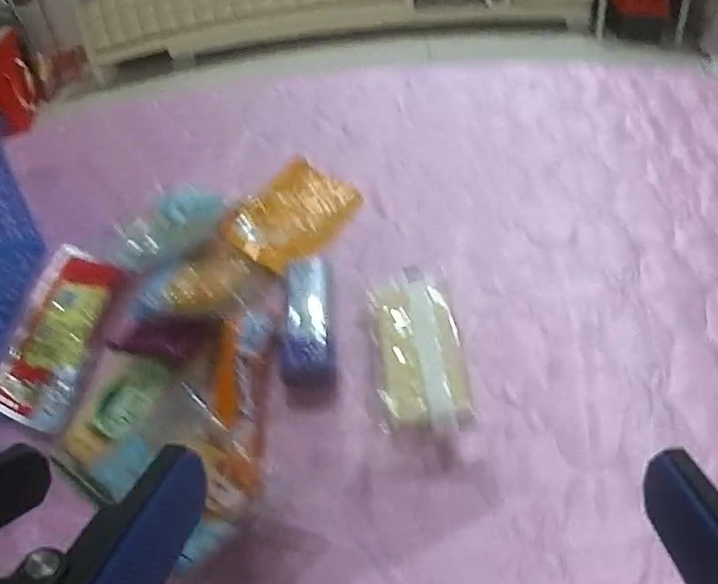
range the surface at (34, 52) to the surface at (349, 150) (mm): 2064
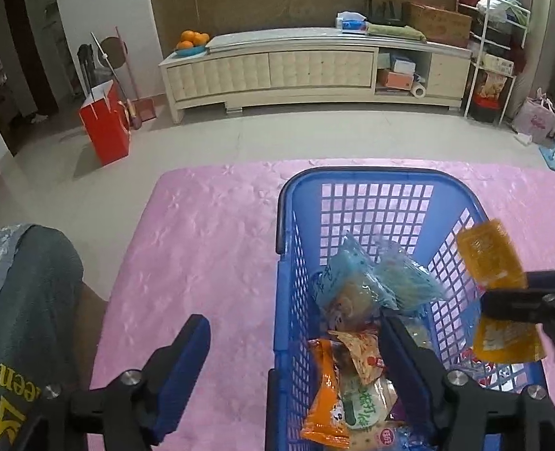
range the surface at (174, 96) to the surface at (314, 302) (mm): 1534
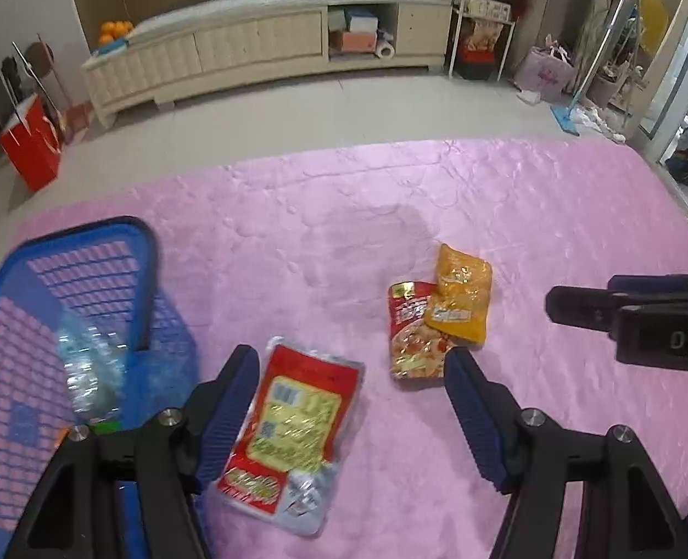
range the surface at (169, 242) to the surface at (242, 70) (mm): 1271
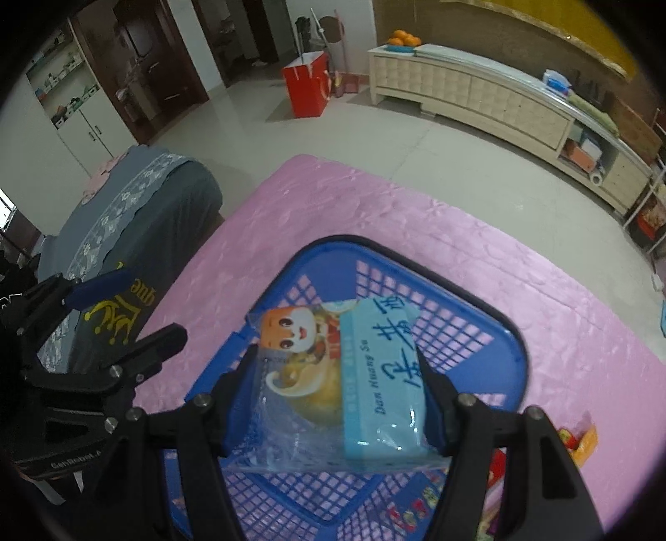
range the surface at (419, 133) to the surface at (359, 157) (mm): 386
